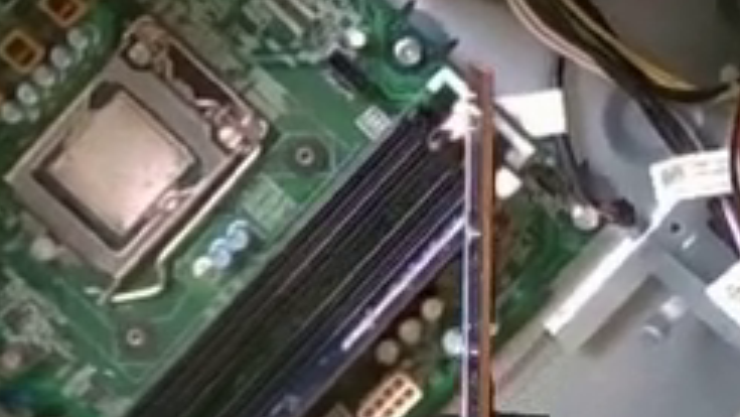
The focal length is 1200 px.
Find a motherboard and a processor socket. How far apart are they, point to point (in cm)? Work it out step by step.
Motherboard: pixel (28, 234), depth ≈ 35.6 cm
Processor socket: pixel (155, 140), depth ≈ 34.9 cm
Offset across the image ≈ 4.8 cm
Depth offset = 35.6 - 34.9 = 0.7 cm
Total distance = √(offset across the image² + depth offset²) = √(4.8² + 0.7²) = 4.9 cm
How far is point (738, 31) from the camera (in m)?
0.366
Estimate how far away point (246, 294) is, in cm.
35.1
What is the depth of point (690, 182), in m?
0.334
